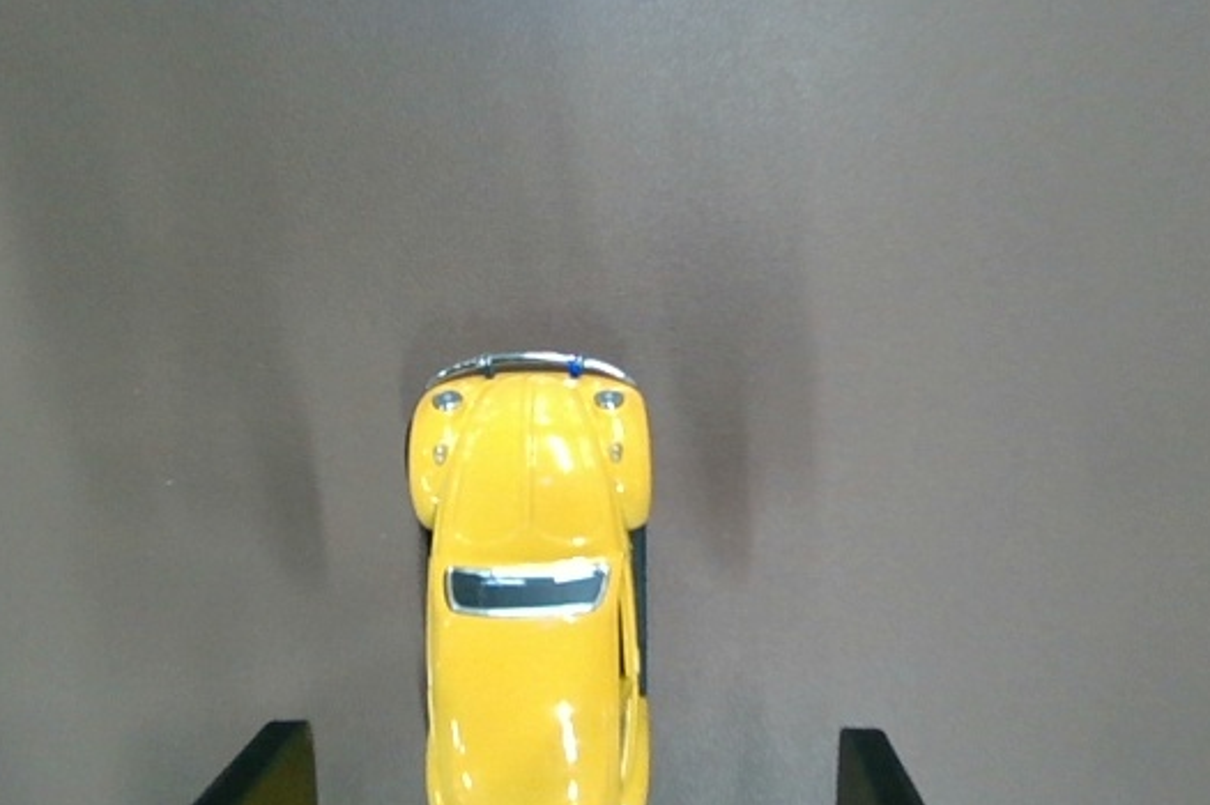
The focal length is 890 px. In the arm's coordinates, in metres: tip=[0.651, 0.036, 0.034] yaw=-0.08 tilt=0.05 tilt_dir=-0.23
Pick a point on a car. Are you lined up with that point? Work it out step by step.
Car: at (534, 652)
Going straight down, the gripper lands at: (584, 739)
Gap right in the picture ~ -0.008 m
Gap up in the picture ~ 0.017 m
Picture right, in the arm's axes = (cos(yaw), sin(yaw)) = (cos(-0.08), sin(-0.08)) = (0.997, -0.080)
Picture up, in the arm's axes = (-sin(yaw), cos(yaw)) = (0.080, 0.997)
Move = gap right * picture right + gap up * picture up = -0.008 * (0.997, -0.080) + 0.017 * (0.080, 0.997) = (-0.007, 0.018) m
Goal = tip + move = (0.651, 0.036) + (-0.007, 0.018) = (0.644, 0.054) m
Length of the move = sqrt((-0.007)**2 + 0.018**2) = 0.019 m
Lined up (within 0.02 m)? 0.019 < 0.02, so yes
